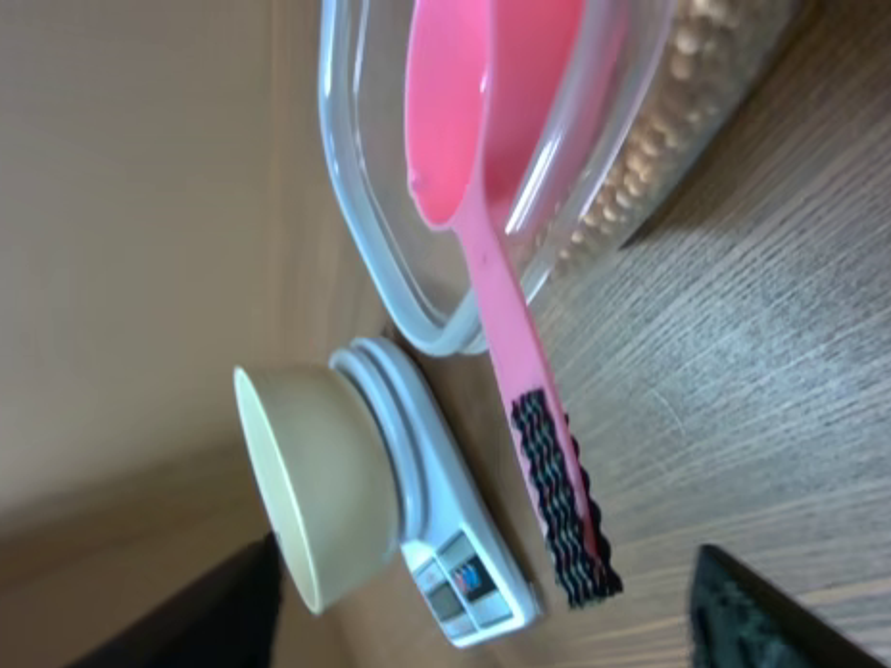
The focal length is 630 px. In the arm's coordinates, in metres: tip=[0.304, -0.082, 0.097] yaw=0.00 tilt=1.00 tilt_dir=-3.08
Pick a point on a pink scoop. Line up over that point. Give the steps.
Pink scoop: at (469, 56)
Spot straight below the gripper: (880, 376)
Offset right in the picture ~ -0.115 m
Offset up in the picture ~ 0.066 m
Picture right, in the arm's axes = (cos(yaw), sin(yaw)) = (cos(0.00), sin(0.00)) = (1.000, 0.000)
Picture up, in the arm's axes = (-sin(yaw), cos(yaw)) = (0.000, 1.000)
Move = offset right * picture right + offset up * picture up = -0.115 * (1.000, 0.000) + 0.066 * (0.000, 1.000) = (-0.115, 0.066) m
Target = tip + move = (0.304, -0.082) + (-0.115, 0.066) = (0.189, -0.016) m
Distance to move = sqrt((-0.115)**2 + 0.066**2) = 0.133 m
Lined up to begin with (within 0.02 m)? 0.133 >= 0.02, so no
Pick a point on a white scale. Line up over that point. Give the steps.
White scale: at (475, 586)
Spot straight below the gripper: (880, 376)
Offset right in the picture ~ -0.170 m
Offset up in the picture ~ -0.227 m
Picture right, in the arm's axes = (cos(yaw), sin(yaw)) = (cos(0.00), sin(0.00)) = (1.000, 0.000)
Picture up, in the arm's axes = (-sin(yaw), cos(yaw)) = (0.000, 1.000)
Move = offset right * picture right + offset up * picture up = -0.170 * (1.000, 0.000) + (-0.227) * (0.000, 1.000) = (-0.170, -0.227) m
Target = tip + move = (0.304, -0.082) + (-0.170, -0.227) = (0.134, -0.309) m
Distance to move = sqrt((-0.170)**2 + (-0.227)**2) = 0.284 m
Lined up to begin with (within 0.02 m)? 0.284 >= 0.02, so no
